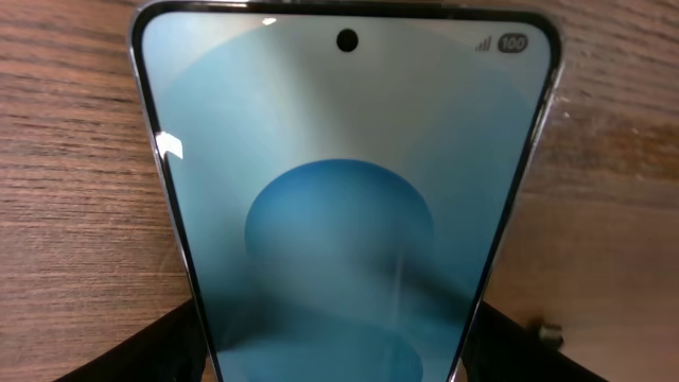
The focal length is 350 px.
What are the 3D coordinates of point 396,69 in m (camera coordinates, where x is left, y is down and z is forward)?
(-0.010, -0.022, 0.063)

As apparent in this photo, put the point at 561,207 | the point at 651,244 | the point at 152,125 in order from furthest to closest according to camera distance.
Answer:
the point at 651,244 → the point at 561,207 → the point at 152,125

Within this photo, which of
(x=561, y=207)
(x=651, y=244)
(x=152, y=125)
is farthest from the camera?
(x=651, y=244)

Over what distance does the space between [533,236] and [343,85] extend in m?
0.085

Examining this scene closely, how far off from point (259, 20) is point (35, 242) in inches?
2.77

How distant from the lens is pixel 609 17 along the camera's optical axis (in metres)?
0.077

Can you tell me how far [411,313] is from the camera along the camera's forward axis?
0.088m

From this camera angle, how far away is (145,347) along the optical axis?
6.5cm

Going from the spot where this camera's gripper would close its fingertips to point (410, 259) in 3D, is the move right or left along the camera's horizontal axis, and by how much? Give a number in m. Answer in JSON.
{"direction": "right", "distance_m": 0.017}

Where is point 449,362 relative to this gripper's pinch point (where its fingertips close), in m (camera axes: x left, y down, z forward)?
(-0.032, 0.014, 0.001)

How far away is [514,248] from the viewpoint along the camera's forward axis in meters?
0.112

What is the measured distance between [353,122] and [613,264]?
127 mm

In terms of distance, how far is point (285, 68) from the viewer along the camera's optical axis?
2.43 inches

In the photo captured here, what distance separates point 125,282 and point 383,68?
81mm

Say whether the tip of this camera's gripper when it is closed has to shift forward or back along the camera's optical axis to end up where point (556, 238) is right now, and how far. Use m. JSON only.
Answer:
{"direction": "forward", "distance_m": 0.019}

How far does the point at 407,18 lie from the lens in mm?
61

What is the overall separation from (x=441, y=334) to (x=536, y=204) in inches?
1.91

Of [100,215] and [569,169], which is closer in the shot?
[100,215]

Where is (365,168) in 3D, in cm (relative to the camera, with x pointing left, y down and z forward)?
(-0.5, -0.5, 7.0)

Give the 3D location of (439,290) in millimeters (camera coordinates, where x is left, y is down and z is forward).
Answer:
(-25, 24, 85)

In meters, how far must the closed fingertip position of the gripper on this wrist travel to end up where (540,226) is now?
0.070

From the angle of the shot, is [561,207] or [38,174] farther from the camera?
[561,207]

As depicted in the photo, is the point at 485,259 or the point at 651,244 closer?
the point at 485,259

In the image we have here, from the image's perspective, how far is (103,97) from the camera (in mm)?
64

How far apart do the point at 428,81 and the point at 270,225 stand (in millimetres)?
43

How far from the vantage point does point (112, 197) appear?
0.244 ft

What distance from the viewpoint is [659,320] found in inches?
6.43
